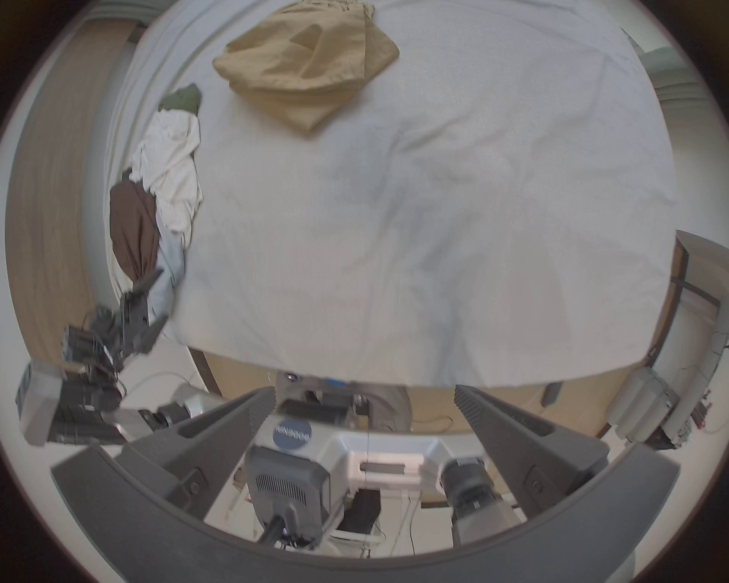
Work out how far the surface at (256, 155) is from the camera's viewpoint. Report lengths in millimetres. The depth is 255 millimetres.
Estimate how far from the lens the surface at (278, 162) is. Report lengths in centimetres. 25.7 centimetres or so.
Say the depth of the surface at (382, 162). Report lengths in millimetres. Roughly 241 millimetres from the viewpoint.
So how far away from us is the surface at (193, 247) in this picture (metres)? It's 0.330 metres away.
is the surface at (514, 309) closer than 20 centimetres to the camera no
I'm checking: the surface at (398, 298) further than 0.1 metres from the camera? yes
